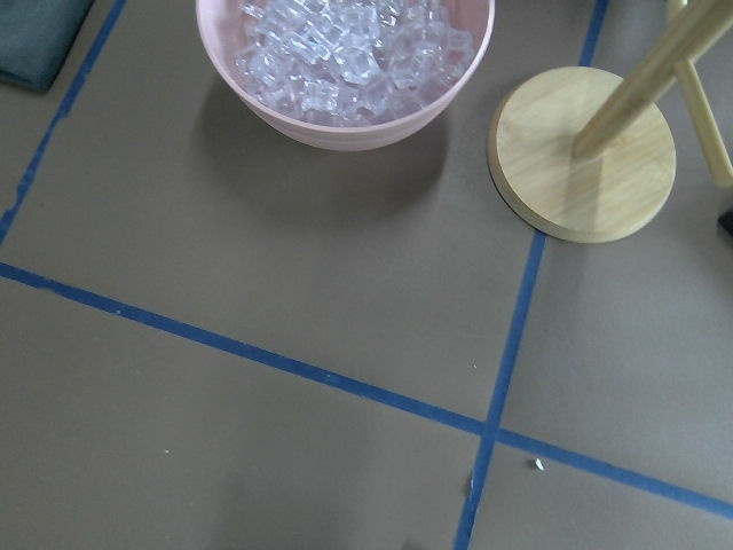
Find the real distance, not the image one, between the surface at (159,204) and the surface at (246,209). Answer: 6.8 centimeters
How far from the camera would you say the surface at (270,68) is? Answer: 38.6 centimeters
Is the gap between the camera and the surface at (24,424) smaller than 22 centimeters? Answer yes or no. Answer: no
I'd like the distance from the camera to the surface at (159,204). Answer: 41.6 centimeters
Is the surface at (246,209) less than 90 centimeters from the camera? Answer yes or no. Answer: yes
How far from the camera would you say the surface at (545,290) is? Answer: 40.5 centimeters
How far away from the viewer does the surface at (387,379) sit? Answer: 38.6 centimeters
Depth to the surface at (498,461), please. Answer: 37.4 centimeters
